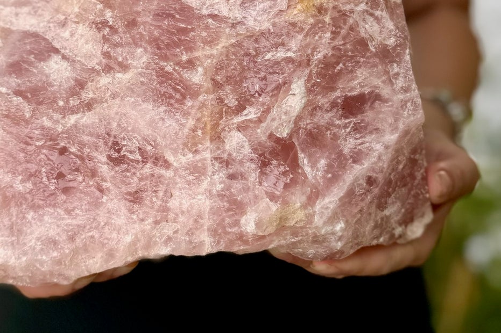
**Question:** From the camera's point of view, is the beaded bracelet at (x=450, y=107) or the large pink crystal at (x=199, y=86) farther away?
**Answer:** The beaded bracelet.

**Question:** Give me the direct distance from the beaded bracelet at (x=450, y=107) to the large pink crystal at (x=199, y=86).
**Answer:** About 0.23 metres.

